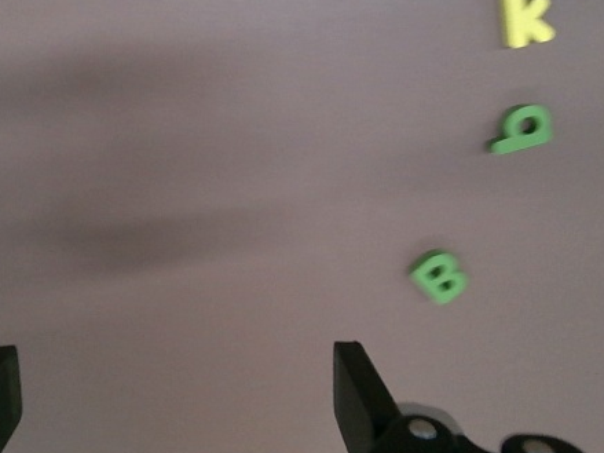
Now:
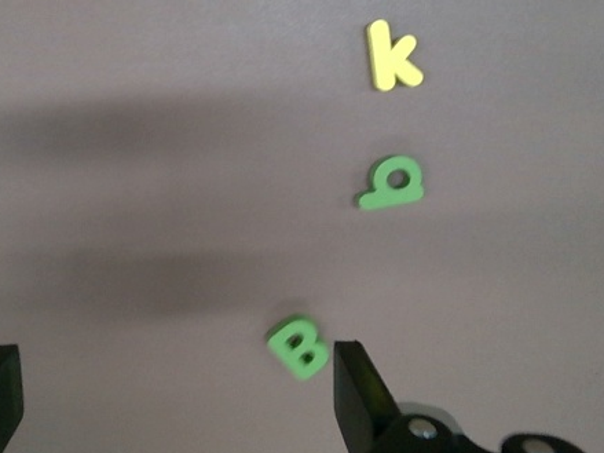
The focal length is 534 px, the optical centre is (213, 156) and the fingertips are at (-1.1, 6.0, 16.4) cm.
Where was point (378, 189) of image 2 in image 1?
[509, 135]
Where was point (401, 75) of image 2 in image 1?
[533, 32]
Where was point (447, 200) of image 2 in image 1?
[577, 142]
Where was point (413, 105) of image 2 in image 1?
[544, 59]
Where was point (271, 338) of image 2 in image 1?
[414, 271]
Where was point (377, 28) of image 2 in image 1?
out of view
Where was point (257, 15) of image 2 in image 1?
out of view
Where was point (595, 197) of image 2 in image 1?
out of view
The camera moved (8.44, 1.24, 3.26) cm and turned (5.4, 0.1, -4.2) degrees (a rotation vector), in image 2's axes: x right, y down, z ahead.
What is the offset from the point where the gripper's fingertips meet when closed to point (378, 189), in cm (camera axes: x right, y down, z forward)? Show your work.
Same point in image 1: (509, 135)
Lens distortion: small
Corrected for the turn = (509, 135) rotated by (-5.4, -0.1, 4.2) degrees = (507, 207)
Parallax in x = 507 − 378 = 129 px
Pixels from centre = 507 − 213 = 294 px
Depth = (focal length × move right − pixels from centre × move ahead) / parallax = (534 × 8.44 − 294 × 3.26) / 129 = (4506.96 − 958.44) / 129 = 3548.52 / 129 = 27.5 cm
Right of the camera = (x − centre x) × depth / focal length = (378 − 213) × 27.5 / 534 = 8.5 cm
Down from the camera = (y − centre y) × depth / focal length = (189 − 156) × 27.5 / 534 = 1.7 cm
Offset = (right, down, depth) − fingertips = (8.5, 1.7, 27.5) − (-1.1, 6.0, 16.4) = (9.6, -4.3, 11.1) cm
Is that point where the fingertips would close? no
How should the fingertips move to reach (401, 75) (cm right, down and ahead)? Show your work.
Same point in image 1: (533, 32)
Lens distortion: small
Corrected for the turn = (533, 32) rotated by (-5.4, -0.1, 4.2) degrees = (533, 107)
Parallax in x = 533 − 401 = 132 px
Pixels from centre = 533 − 213 = 320 px
Depth = (focal length × move right − pixels from centre × move ahead) / parallax = (534 × 8.44 − 320 × 3.26) / 132 = (4506.96 − 1043.2) / 132 = 3463.76 / 132 = 26.2 cm
Right of the camera = (x − centre x) × depth / focal length = (401 − 213) × 26.2 / 534 = 9.2 cm
Down from the camera = (y − centre y) × depth / focal length = (75 − 156) × 26.2 / 534 = -4.0 cm
Offset = (right, down, depth) − fingertips = (9.2, -4.0, 26.2) − (-1.1, 6.0, 16.4) = (10.3, -10.0, 9.8) cm
Is that point where the fingertips would close? no
